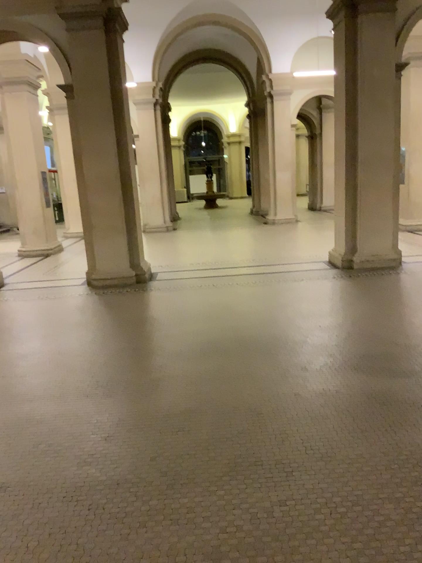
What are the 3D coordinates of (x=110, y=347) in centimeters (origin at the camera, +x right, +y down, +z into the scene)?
(-100, 72, 469)

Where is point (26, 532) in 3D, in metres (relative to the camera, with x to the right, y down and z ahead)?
(-0.89, 1.25, 2.28)

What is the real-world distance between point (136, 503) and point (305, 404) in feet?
4.70

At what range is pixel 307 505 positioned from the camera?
2.34m

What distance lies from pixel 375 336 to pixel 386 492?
2.33m

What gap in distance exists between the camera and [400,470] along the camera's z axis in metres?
2.57

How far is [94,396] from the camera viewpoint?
3.69m

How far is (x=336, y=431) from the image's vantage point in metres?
2.99

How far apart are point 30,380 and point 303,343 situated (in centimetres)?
251

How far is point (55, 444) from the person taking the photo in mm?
3045

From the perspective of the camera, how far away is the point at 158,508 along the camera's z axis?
2.39 metres

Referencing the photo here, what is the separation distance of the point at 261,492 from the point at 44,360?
274cm

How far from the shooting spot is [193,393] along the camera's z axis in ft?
11.9

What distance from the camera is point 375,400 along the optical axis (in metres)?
3.34

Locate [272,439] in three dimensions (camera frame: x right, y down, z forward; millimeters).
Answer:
(393, 1033, 2938)

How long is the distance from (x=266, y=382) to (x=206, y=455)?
1062 mm

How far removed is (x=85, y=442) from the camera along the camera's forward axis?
120 inches
